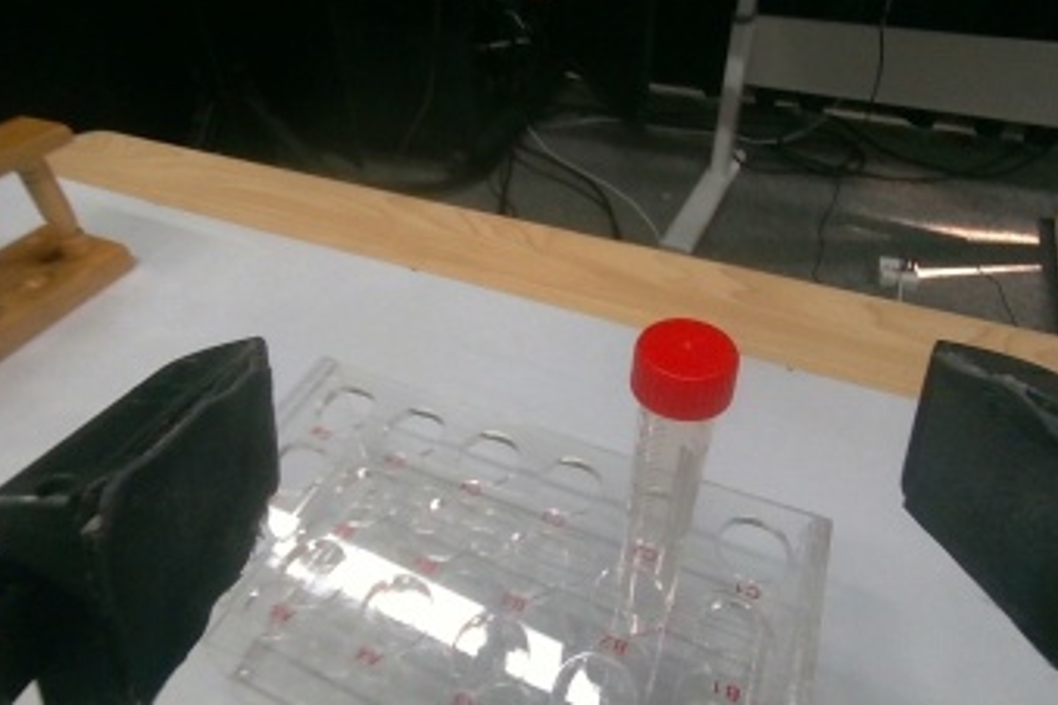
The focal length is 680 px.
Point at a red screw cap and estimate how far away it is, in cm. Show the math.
Location: (688, 360)
Edge pixels: (633, 356), (733, 381)
Apparent size = sqrt((733 - 633)**2 + (381 - 356)**2) = 103 px
Actual size ~ 2.0 cm
Depth = focal length * actual size / apparent size = 680 * 2.0 / 103 = 13.2 cm
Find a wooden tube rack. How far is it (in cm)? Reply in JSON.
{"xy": [60, 263], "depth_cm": 36.8}
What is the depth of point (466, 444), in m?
0.193
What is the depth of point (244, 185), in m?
0.501
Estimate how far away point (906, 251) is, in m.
1.411
